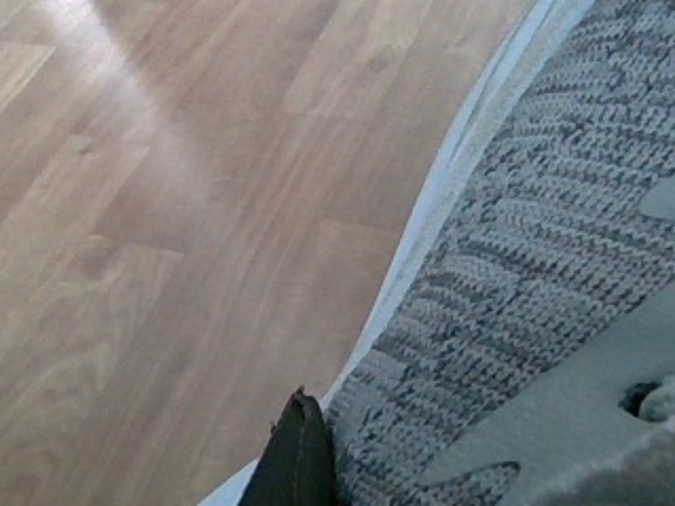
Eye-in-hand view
whether the point at (570, 208) is farther from the viewer than the wood floor at (1, 149)
Reply YES or NO. Answer: NO
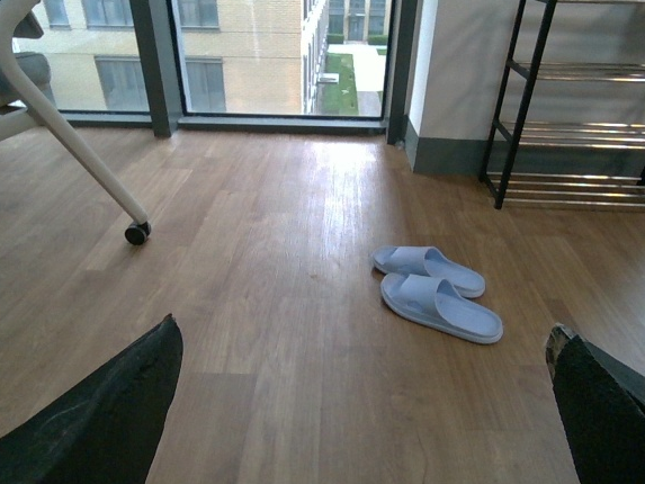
whether the point at (142, 193) is farther from the viewer than the point at (59, 235)
Reply YES or NO. Answer: YES
